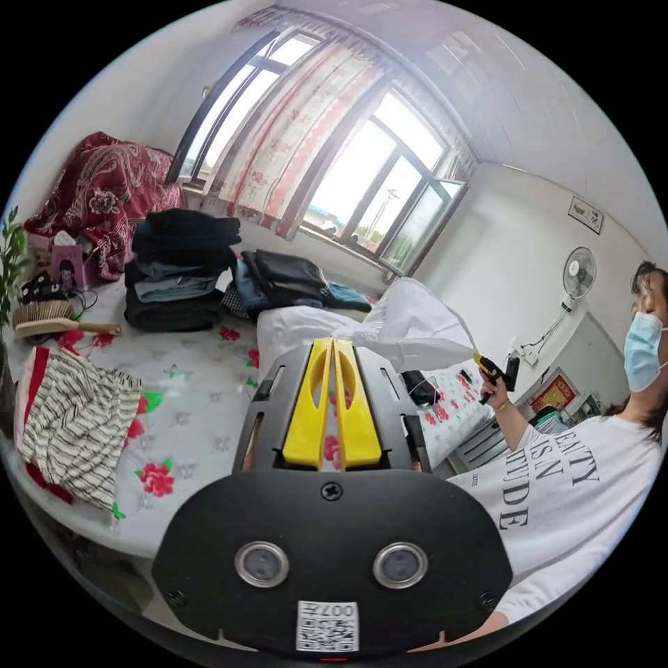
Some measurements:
What's the camera's distance to point column 242, row 233 in m? Answer: 1.38 meters
What's the distance from my viewpoint to point column 184, row 321 in m? Answer: 0.55 meters
For this image, determine the depth of point column 285, row 205. Use m. Answer: 1.36 meters
Out of point column 417, row 490 and point column 339, row 186, which is closer in? Answer: point column 417, row 490
